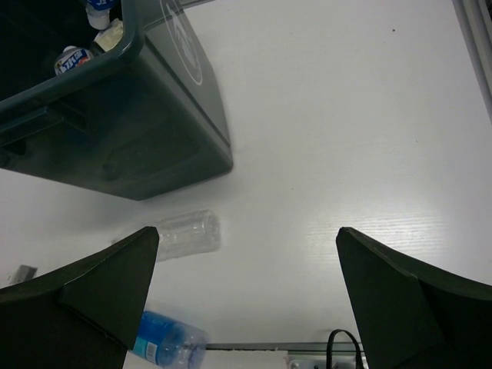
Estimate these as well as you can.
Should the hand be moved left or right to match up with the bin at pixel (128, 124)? left
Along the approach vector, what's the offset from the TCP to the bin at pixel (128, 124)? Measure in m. approximately 0.173 metres
